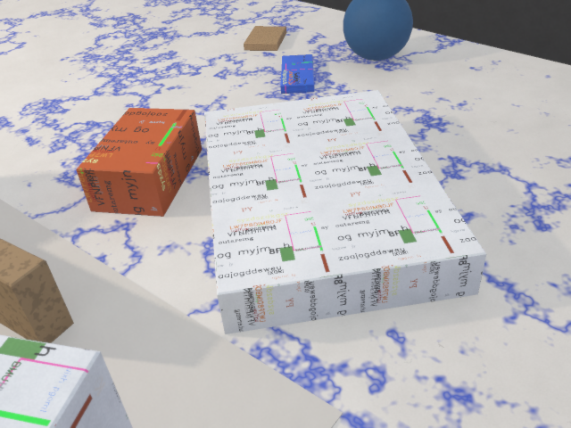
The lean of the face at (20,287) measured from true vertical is 1°.
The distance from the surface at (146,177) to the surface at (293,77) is 8 in.
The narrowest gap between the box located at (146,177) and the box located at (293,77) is 4 in.
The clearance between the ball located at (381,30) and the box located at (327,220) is 4 in.
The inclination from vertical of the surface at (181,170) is 0°.
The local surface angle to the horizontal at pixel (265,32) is 0°.
